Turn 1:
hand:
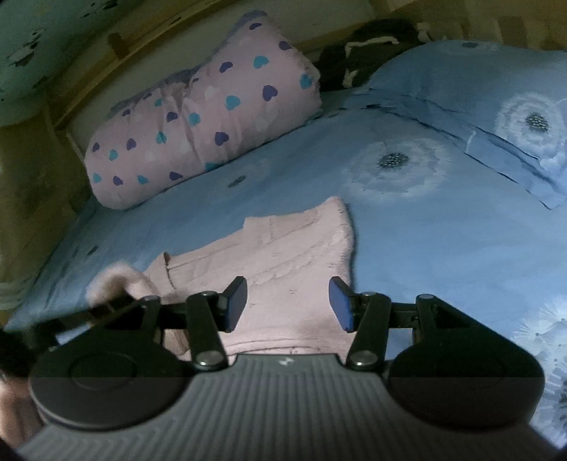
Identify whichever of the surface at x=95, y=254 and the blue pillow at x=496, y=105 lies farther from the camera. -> The surface at x=95, y=254.
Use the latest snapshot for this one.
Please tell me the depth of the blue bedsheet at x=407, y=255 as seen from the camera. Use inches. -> 9.6in.
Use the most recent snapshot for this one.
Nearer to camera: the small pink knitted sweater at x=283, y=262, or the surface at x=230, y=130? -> The small pink knitted sweater at x=283, y=262.
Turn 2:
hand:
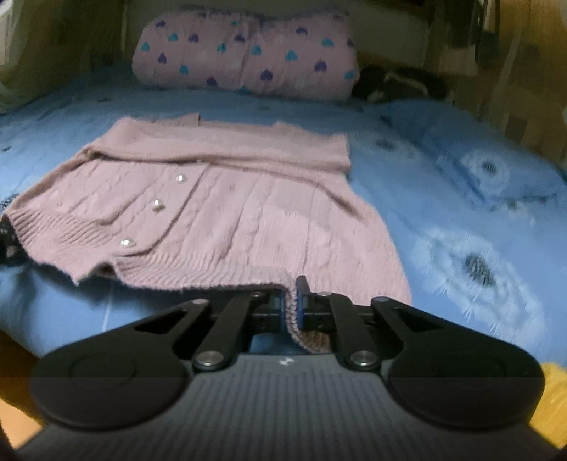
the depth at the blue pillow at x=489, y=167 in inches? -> 16.6in.
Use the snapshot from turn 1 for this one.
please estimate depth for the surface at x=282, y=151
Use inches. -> 25.8in.
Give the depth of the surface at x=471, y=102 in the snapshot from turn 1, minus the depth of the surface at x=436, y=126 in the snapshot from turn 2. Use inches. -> -11.8in.
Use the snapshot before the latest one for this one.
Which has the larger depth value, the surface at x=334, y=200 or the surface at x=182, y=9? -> The surface at x=182, y=9.
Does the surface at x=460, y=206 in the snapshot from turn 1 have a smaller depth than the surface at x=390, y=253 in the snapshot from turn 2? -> No.
